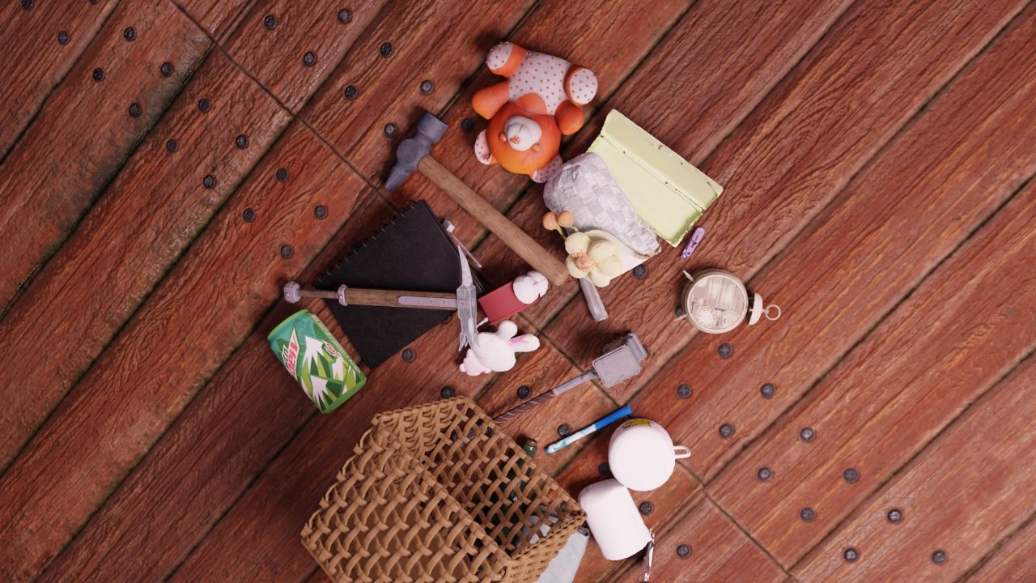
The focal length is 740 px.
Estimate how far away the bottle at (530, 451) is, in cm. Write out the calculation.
Edge pixels: (528, 438), (515, 545)
Actual size across the line of sight ≈ 16.2 cm
Apparent size = √((528 − 515)² + (545 − 438)²) = 108 px
Depth = focal length × actual size ÷ apparent size = 740 × 16.2 ÷ 108 = 111.0 cm
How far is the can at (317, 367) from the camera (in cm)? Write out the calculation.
Edge pixels: (283, 320), (348, 399)
Actual size across the line of sight ≈ 15.4 cm
Apparent size = √((348 − 283)² + (399 − 320)²) = 102 px
Depth = focal length × actual size ÷ apparent size = 740 × 15.4 ÷ 102 = 111.7 cm
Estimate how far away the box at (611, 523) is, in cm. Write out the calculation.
Edge pixels: (594, 483), (647, 581)
Actual size across the line of sight ≈ 16.1 cm
Apparent size = √((647 − 594)² + (581 − 483)²) = 111 px
Depth = focal length × actual size ÷ apparent size = 740 × 16.1 ÷ 111 = 107.3 cm
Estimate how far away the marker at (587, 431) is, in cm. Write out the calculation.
Edge pixels: (545, 451), (630, 408)
Actual size across the line of sight ≈ 14.2 cm
Apparent size = √((630 − 545)² + (451 − 408)²) = 95 px
Depth = focal length × actual size ÷ apparent size = 740 × 14.2 ÷ 95 = 110.6 cm
